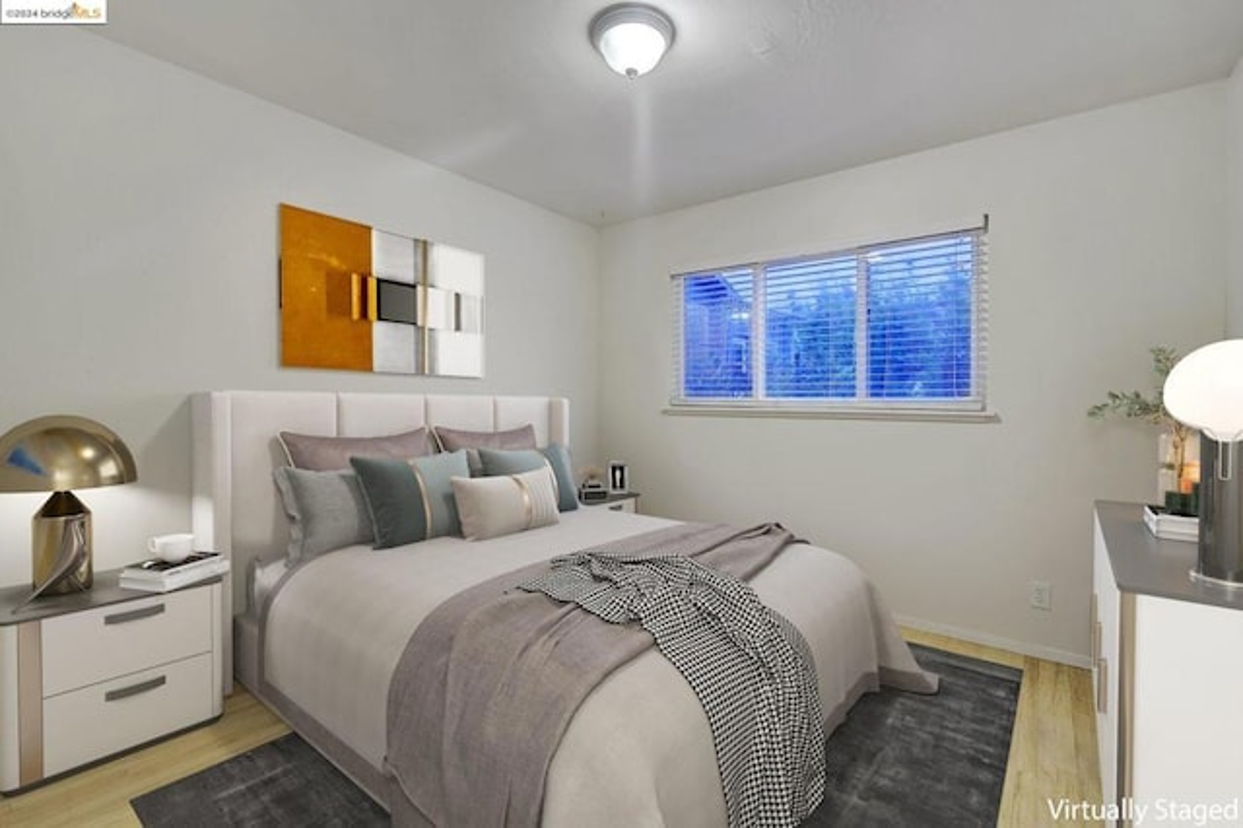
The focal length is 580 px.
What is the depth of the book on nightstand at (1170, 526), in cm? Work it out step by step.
Edge pixels: (1143, 519), (1198, 527)
Physical span ≈ 16.4 cm
Apparent span = √((1198 - 1143)² + (527 - 519)²) = 56 px
Depth = focal length · physical span / apparent span = 580 · 16.4 / 56 = 169.9 cm
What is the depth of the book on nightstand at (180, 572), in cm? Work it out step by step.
Edge pixels: (118, 582), (228, 563)
Physical span ≈ 40.1 cm
Apparent span = √((228 - 118)² + (582 - 563)²) = 112 px
Depth = focal length · physical span / apparent span = 580 · 40.1 / 112 = 207.7 cm
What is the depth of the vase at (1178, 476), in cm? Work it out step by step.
Edge pixels: (1179, 427), (1177, 513)
Physical span ≈ 30.5 cm
Apparent span = √((1179 - 1177)² + (513 - 427)²) = 86 px
Depth = focal length · physical span / apparent span = 580 · 30.5 / 86 = 205.7 cm
